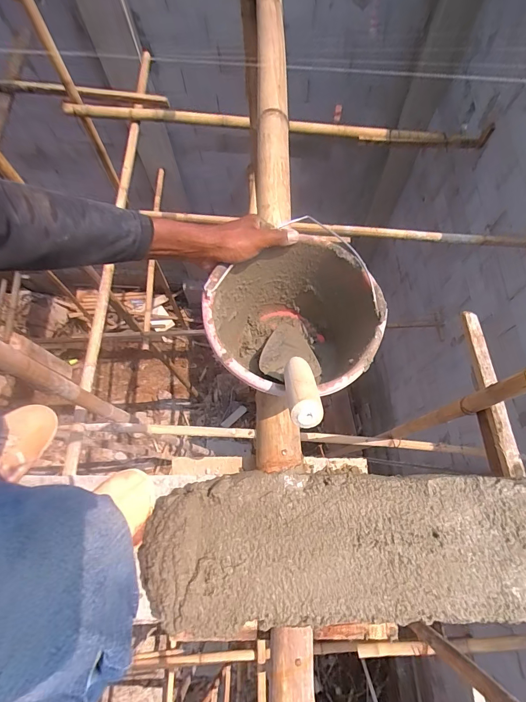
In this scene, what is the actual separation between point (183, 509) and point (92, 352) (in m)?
1.624

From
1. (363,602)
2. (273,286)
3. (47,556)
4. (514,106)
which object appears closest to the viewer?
(47,556)

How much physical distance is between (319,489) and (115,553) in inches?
14.52

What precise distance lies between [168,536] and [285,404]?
0.844 ft

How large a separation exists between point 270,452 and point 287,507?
8.8 cm

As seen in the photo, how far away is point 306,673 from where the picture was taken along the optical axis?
1.413 ft

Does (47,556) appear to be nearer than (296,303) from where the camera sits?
Yes

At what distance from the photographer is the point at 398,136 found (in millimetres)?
2293

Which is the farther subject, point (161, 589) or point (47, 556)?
point (161, 589)

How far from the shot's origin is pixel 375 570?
0.464 metres

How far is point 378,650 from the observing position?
1.556 meters

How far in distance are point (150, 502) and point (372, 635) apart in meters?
0.397

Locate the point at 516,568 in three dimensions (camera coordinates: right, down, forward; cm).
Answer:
(37.4, 32.1, 44.7)

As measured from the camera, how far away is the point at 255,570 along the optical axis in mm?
475

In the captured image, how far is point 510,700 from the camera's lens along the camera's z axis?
0.908 m

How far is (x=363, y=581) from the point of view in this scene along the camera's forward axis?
45.9 centimetres

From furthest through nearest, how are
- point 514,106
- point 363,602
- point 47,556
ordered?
point 514,106, point 363,602, point 47,556

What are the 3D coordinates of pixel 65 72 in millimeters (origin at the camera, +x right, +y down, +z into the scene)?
(-1089, -1548, 2215)

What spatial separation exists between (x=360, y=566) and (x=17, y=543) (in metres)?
0.454

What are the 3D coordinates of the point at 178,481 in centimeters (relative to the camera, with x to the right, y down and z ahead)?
(-13.3, 21.7, 56.6)

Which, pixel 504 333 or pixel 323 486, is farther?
pixel 504 333

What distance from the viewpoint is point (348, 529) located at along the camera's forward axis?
489 millimetres

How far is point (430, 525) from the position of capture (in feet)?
1.569
